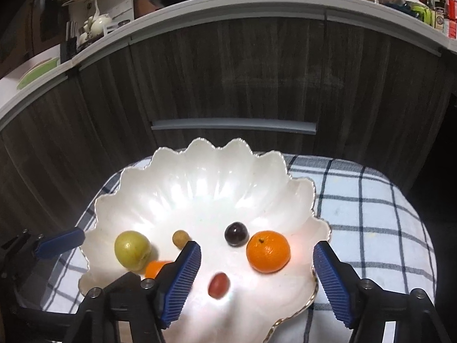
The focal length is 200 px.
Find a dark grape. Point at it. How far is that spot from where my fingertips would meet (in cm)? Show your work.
Where the fingertips would meet: pixel (258, 245), depth ≈ 12.9 cm
Dark grape: pixel (236, 234), depth ≈ 22.3 cm
Forward = object depth - fingertip depth = 22.3 - 12.9 = 9.4 cm
Right of the fingertips ≈ -2.5 cm
Down from the fingertips ≈ 1.3 cm
Distance = √(forward² + right² + down²) = √(9.4² + (-2.5)² + 1.3²) = 9.8 cm
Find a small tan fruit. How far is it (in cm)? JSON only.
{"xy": [181, 237], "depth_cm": 22.2}
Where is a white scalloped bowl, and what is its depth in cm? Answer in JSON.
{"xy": [203, 174], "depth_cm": 29.1}
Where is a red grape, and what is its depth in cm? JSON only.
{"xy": [219, 285], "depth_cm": 18.2}
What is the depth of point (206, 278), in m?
0.20
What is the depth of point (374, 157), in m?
0.58
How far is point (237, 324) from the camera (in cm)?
16.0
